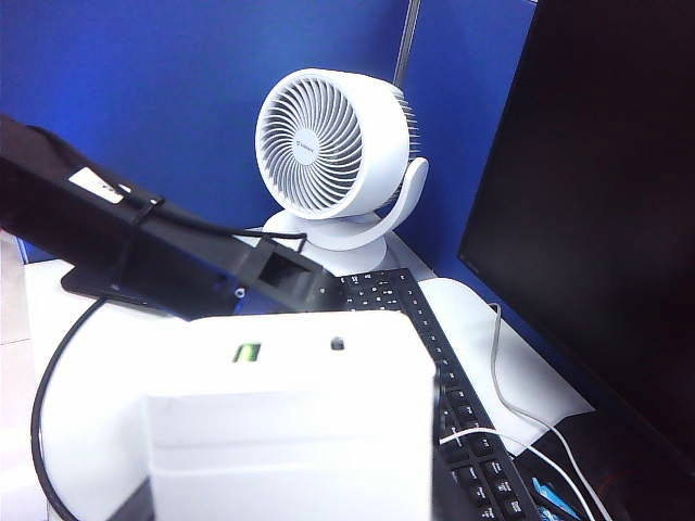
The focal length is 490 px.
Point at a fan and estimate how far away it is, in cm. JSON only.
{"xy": [337, 132], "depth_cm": 62.0}
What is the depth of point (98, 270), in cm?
25.7
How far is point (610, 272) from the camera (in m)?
0.419
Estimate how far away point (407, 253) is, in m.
0.870
